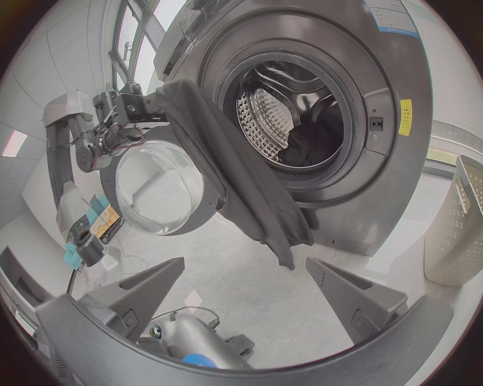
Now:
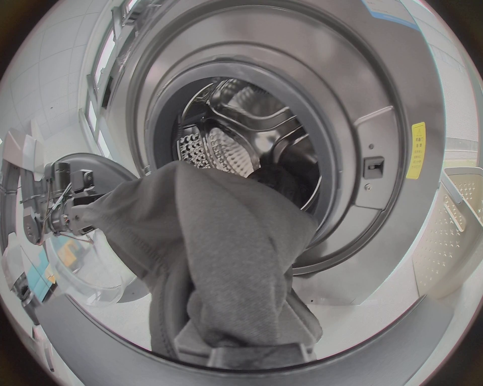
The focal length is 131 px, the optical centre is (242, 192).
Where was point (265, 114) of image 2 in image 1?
[304, 79]
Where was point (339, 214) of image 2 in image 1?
[356, 154]
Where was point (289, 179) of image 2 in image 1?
[324, 134]
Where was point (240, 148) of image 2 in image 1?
[280, 106]
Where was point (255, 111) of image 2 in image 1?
[296, 76]
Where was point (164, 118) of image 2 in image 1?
[233, 83]
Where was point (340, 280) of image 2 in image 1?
[358, 217]
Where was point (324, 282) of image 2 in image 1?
[345, 218]
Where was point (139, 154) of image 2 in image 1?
hidden
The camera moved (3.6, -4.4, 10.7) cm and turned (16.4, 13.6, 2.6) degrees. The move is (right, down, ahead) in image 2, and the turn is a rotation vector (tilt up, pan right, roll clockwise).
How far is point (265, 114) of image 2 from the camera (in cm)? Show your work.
Match in image 1: (304, 79)
Lens distortion: too large to triangulate
Depth by eye: about 36.1 cm
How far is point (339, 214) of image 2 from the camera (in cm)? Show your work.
Match in image 1: (356, 154)
Lens distortion: too large to triangulate
Depth by eye: about 13.7 cm
